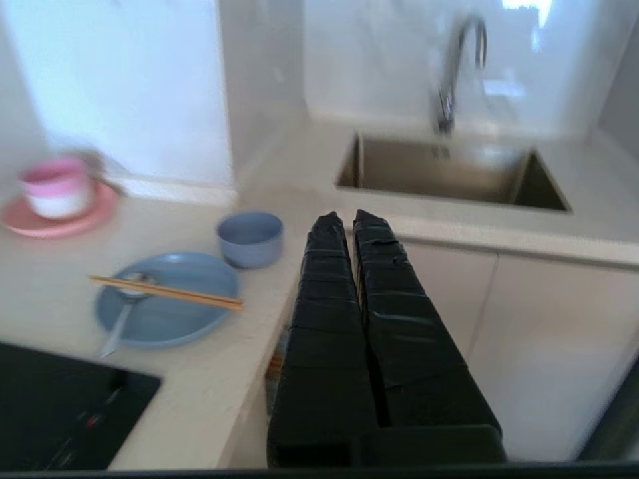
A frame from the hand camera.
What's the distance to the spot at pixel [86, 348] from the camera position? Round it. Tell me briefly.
20 inches.

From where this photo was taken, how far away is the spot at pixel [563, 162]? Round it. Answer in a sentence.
It's roughly 44 inches from the lens.

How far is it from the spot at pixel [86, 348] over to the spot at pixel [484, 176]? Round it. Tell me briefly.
~46 inches

